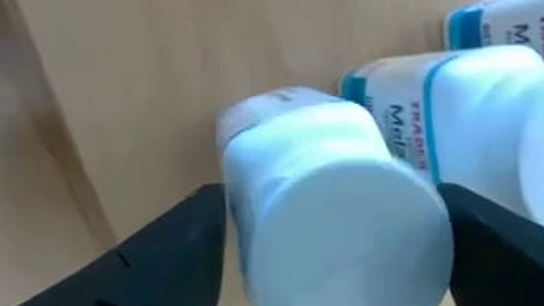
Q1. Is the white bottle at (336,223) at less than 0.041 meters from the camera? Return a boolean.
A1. False

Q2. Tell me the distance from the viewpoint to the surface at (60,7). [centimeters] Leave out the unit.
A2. 15.2

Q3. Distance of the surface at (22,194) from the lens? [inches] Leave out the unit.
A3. 8.1

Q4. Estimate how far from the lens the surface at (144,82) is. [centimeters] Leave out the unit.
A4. 16.1

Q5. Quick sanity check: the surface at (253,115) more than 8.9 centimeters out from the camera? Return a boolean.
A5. True

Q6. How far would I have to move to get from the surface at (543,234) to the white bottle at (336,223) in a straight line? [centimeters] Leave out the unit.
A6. 3.3

